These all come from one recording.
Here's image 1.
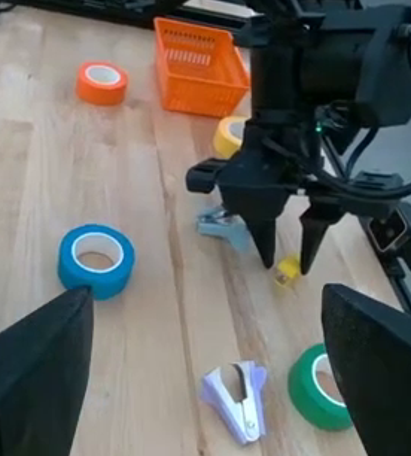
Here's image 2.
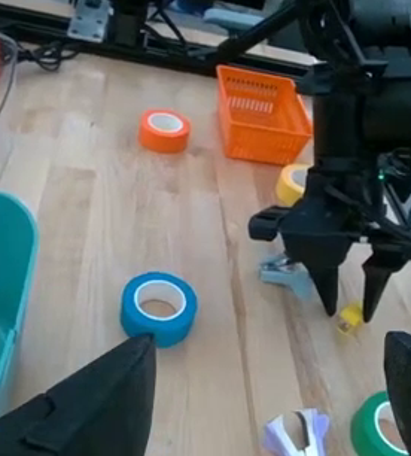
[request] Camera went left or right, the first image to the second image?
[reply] left
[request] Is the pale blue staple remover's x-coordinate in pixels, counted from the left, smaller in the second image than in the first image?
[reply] no
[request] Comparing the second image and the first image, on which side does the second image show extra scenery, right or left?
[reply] left
